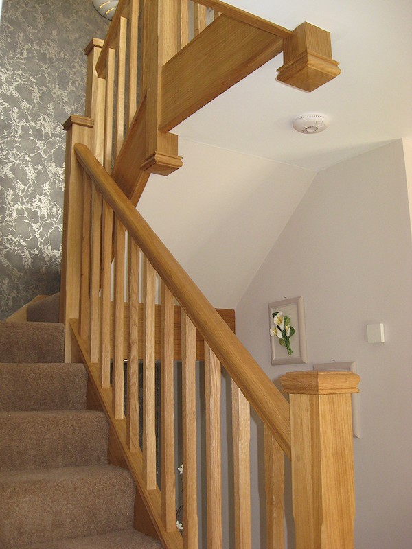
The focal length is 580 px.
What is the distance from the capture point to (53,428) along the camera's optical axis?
83.8 inches

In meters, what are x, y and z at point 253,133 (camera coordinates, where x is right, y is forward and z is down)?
(0.21, 2.55, -0.62)

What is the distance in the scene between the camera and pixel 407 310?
2541mm

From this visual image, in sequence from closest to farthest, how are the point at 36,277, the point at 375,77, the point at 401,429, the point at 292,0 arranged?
the point at 292,0 → the point at 375,77 → the point at 401,429 → the point at 36,277

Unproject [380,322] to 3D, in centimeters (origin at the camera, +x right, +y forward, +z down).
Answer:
(81, 267, 22)

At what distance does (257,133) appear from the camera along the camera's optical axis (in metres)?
2.55

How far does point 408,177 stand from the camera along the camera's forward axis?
103 inches

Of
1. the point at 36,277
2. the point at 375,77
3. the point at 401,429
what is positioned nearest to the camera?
the point at 375,77

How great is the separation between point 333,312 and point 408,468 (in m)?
0.81

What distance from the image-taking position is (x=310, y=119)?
2389mm

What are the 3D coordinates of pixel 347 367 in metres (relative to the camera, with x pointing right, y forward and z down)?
(0.69, 2.82, 0.45)

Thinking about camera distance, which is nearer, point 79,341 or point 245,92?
point 245,92

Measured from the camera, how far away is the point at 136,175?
2518 millimetres

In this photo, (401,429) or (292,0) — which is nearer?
(292,0)

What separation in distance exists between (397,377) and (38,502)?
158cm

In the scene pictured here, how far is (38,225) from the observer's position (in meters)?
4.03

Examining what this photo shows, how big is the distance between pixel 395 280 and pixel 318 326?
0.54 metres

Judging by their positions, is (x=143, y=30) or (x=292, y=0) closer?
(x=292, y=0)

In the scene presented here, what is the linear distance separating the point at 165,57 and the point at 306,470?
1.78m

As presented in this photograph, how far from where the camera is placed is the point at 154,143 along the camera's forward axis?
2.33 m

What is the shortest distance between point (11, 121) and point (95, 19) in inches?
44.1

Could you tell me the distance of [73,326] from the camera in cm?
268

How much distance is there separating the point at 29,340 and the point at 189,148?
3.70 feet
